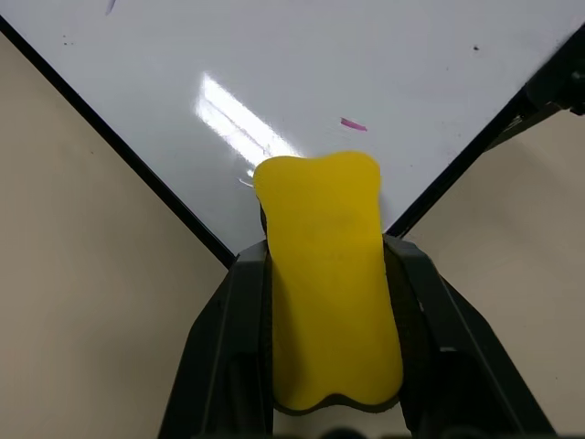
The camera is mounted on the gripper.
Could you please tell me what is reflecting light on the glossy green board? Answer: The board is white, not green; its shiny surface reflects a bright light.
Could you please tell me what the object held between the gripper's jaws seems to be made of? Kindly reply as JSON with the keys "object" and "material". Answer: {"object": "held object", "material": "sponge or foam"}
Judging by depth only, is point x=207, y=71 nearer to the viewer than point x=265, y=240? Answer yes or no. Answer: No.
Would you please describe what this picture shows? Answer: A black gripper holds a yellow, sponge-like object with wavy ends in front of a glossy white board with dark edges, which has a few small marks on it and a beige surface around it.
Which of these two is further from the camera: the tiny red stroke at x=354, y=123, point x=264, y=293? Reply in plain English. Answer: I'd go with the tiny red stroke at x=354, y=123.
